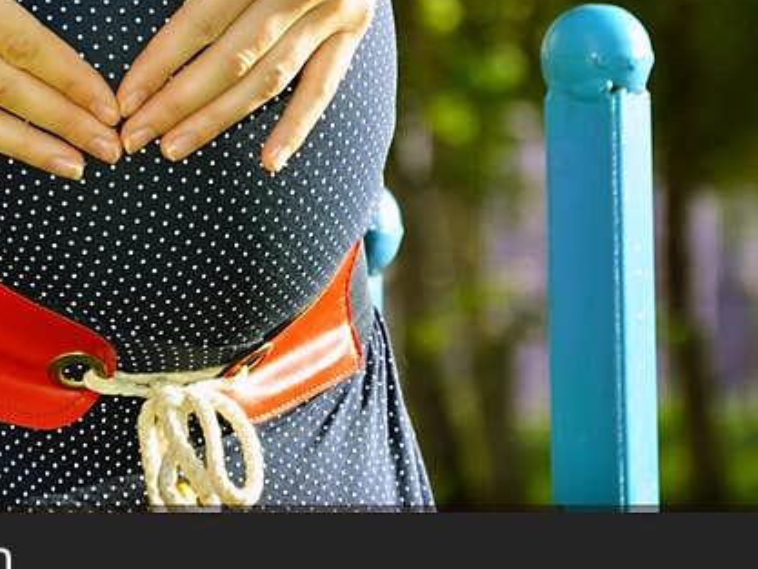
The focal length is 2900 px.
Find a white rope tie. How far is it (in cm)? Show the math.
Position in the image: (177, 440)
Edge pixels: (93, 369), (249, 506)
Size in pixels = sqrt((249 - 93)^2 + (506 - 369)^2) = 208 px
Real size: about 9.6 cm
Depth = focal length * real size / size in pixels = 2900 * 9.6 / 208 = 133.8 cm
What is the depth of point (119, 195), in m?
1.301
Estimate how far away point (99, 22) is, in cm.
131.8
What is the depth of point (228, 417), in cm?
134.7
